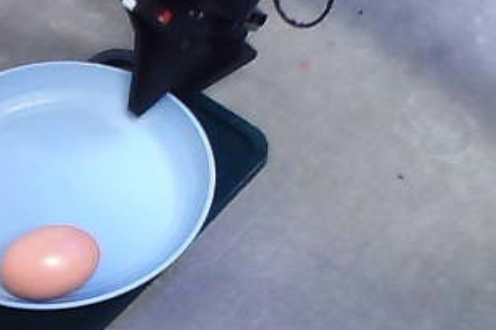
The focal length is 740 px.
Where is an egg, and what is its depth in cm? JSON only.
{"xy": [53, 258], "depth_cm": 45.3}
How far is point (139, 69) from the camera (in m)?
0.535
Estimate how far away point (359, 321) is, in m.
0.500
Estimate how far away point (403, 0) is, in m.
0.701
